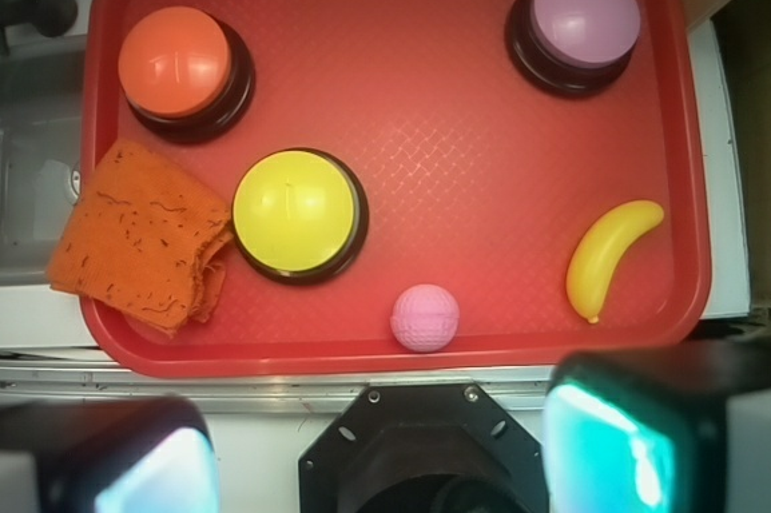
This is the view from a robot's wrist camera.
### How wide is the folded orange cloth at (143, 237), so I know how far to open the claw, in inches?
4 inches.

### How wide do my fingers need to spread to hold the yellow-topped button at (297, 215), in inches?
3 inches.

### In this image, is the small pink knitted ball at (426, 319) narrower than 0.7 inches? Return a boolean.
False

### what is distance of the orange-topped button at (181, 68) to the camera
Give it in inches.
10 inches.

### Please tell me the depth of the pink button at (583, 19) as seen from the camera. Give it in inches.
10 inches.

